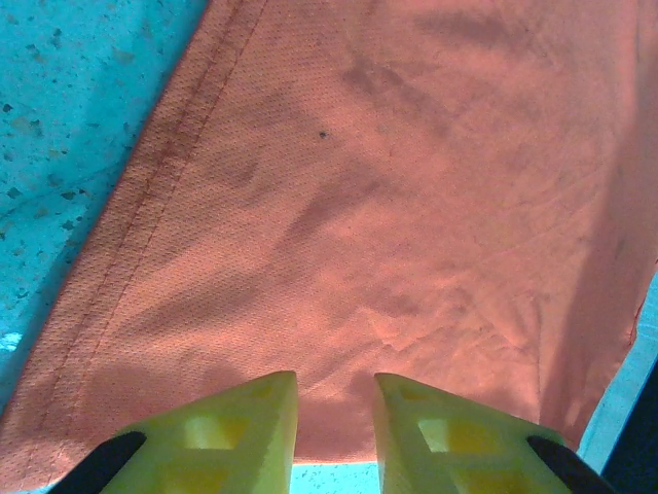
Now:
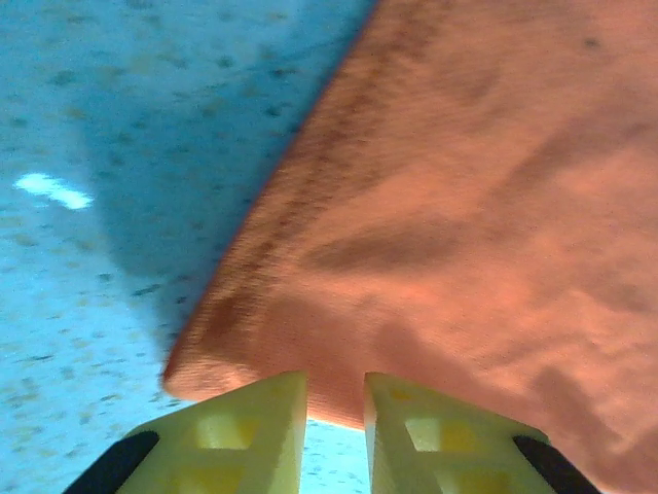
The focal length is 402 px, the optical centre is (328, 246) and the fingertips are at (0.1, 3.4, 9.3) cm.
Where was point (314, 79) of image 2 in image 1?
[101, 194]
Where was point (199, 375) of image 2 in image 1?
[21, 462]
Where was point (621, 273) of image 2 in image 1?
[391, 288]
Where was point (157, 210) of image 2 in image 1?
out of view
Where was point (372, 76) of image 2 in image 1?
[152, 177]
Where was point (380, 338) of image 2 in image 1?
[207, 382]
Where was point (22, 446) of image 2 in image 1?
out of view
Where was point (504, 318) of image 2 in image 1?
[310, 342]
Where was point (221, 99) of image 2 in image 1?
[13, 222]
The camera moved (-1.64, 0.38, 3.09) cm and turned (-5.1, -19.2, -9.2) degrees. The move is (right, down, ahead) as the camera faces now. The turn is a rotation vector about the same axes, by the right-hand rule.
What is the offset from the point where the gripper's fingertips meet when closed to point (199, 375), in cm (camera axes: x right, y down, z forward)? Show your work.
Match in image 1: (21, 462)
Lens distortion: small, but the shift is too small to rely on once the turn is undone
Depth ≈ 10.7 cm
Right of the camera = (x − centre x) × depth ÷ focal length = (199 − 328) × 10.7 ÷ 402 = -3.4 cm
Down from the camera = (y − centre y) × depth ÷ focal length = (375 − 246) × 10.7 ÷ 402 = 3.4 cm
From the fingertips = (right, down, depth) − fingertips = (-3.4, 3.4, 10.7) − (0.1, 3.4, 9.3) = (-3.5, 0.0, 1.4) cm
Would the fingertips close on that exact spot? maybe
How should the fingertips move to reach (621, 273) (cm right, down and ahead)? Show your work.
Match in image 1: (391, 288)
Lens distortion: small
With the camera's turn undone = (391, 288) rotated by (5.1, 19.2, 9.2) degrees = (535, 277)
Parallax in x = 535 − 621 = -86 px
Pixels from centre = 535 − 328 = 207 px
Depth = (focal length × move right − pixels from centre × move ahead) ÷ parallax = (402 × (-1.64) − 207 × 3.09) ÷ (-86) = (-659.28 − 639.63) ÷ (-86) = -1298.91 ÷ (-86) = 15.1 cm
Right of the camera ≈ 11.2 cm
Down from the camera ≈ 1.0 cm
From the fingertips = (right, down, depth) − fingertips = (11.2, 1.0, 15.1) − (0.1, 3.4, 9.3) = (11.1, -2.4, 5.8) cm
Would the fingertips close on that exact spot? no
